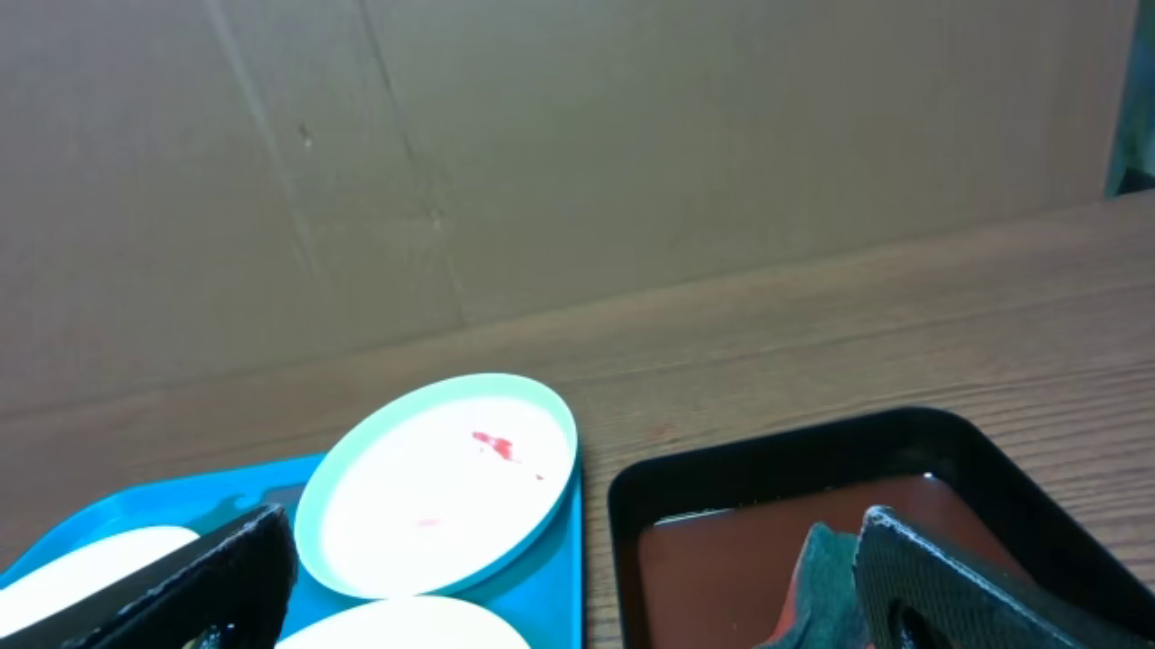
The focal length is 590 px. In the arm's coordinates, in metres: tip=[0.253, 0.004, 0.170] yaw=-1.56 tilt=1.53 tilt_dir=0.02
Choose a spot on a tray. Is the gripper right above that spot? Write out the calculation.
Tray: pixel (531, 594)
Where the gripper would land: below the picture
Error right in the picture: about -0.066 m
Error up in the picture: about 0.143 m
Picture right, in the arm's axes = (cos(yaw), sin(yaw)) = (cos(-1.56), sin(-1.56)) = (0.011, -1.000)
Picture up, in the arm's axes = (-sin(yaw), cos(yaw)) = (1.000, 0.011)
Move = error right * picture right + error up * picture up = -0.066 * (0.011, -1.000) + 0.143 * (1.000, 0.011) = (0.142, 0.068) m
Goal = tip + move = (0.253, 0.004) + (0.142, 0.068) = (0.395, 0.072) m
Distance to move = sqrt(0.142^2 + 0.068^2) = 0.157 m
Lined up (within 0.02 m)? 0.157 >= 0.02, so no
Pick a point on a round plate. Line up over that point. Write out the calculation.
Round plate: pixel (430, 496)
Where the gripper would land: below the picture
Error right in the picture: about -0.140 m
Error up in the picture: about 0.225 m
Picture right, in the arm's axes = (cos(yaw), sin(yaw)) = (cos(-1.56), sin(-1.56)) = (0.011, -1.000)
Picture up, in the arm's axes = (-sin(yaw), cos(yaw)) = (1.000, 0.011)
Move = error right * picture right + error up * picture up = -0.140 * (0.011, -1.000) + 0.225 * (1.000, 0.011) = (0.223, 0.142) m
Goal = tip + move = (0.253, 0.004) + (0.223, 0.142) = (0.476, 0.146) m
Distance to move = sqrt(0.223^2 + 0.142^2) = 0.264 m
Lined up before the move (within 0.02 m)? 0.264 >= 0.02, so no
